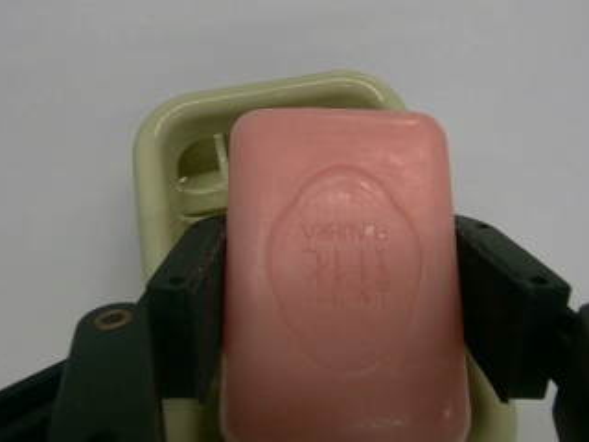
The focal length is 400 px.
- how far away is pixel (164, 293) from the camera in this shot
- 6.7 centimetres
- At which pixel can you see the pale green soap dish, and how far away, in cm?
- (264, 96), 12.4 centimetres
- What's nearer the camera in this picture, pixel (100, 223) or pixel (254, 231)?
- Pixel (254, 231)
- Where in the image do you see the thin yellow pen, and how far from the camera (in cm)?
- Thin yellow pen not visible
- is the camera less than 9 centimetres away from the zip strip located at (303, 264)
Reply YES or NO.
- Not found
